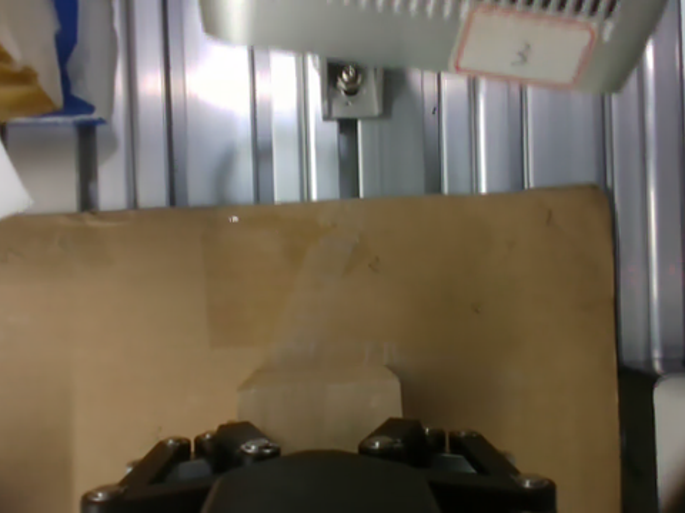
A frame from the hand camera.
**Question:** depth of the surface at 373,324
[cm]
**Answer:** 29.0 centimetres

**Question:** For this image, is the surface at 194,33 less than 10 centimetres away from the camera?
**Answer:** No

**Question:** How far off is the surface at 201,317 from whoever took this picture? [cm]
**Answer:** 28.6 centimetres

